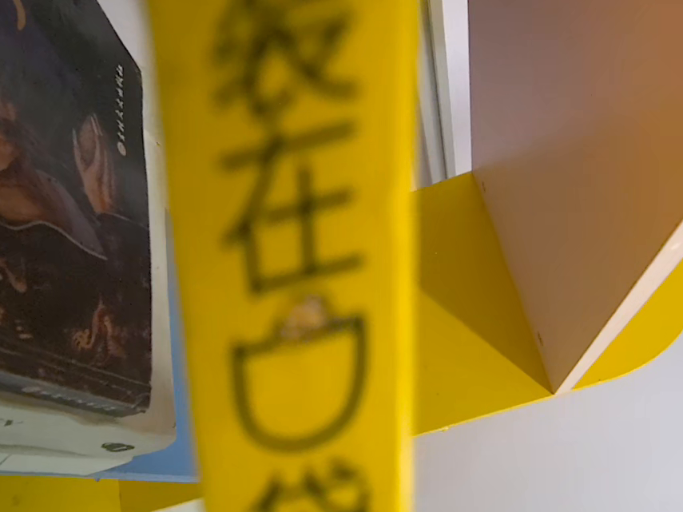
Pixel (532, 446) and pixel (122, 500): distance, in millimetres? Reply in plain English. Straight line: 463 mm.
Looking at this photo, what's the depth of pixel (532, 446), in millimetres? Reply in plain English. Roughly 641 mm.
Can you tell how far pixel (29, 155) is from the camera, in millimetres? Reply in plain English. I'd say 159 mm.
Find the depth of pixel (48, 263). (Unit: millimetres) Reply in plain English. Looks like 157 mm.
Check whether the distance from the camera to pixel (510, 295) exceeds 200 mm. yes
Which is closer to the camera if you compare pixel (122, 500) and pixel (636, 64)? Reply in plain English. That would be pixel (636, 64).
